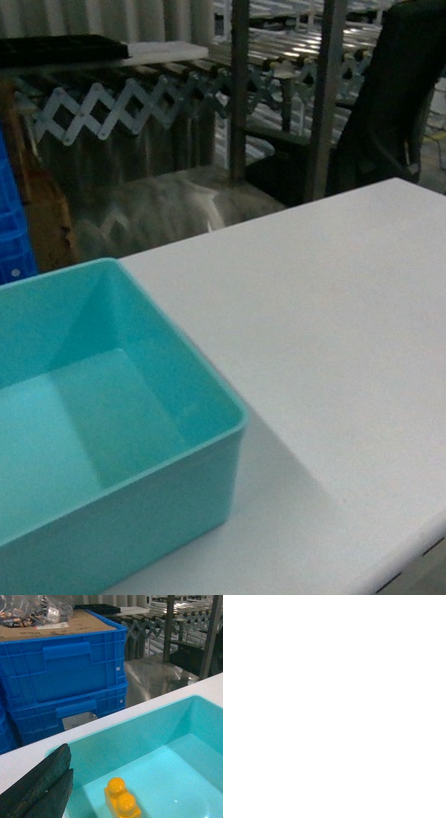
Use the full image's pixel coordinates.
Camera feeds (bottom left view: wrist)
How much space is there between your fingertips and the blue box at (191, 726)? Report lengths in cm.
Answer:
Approximately 38.9 cm
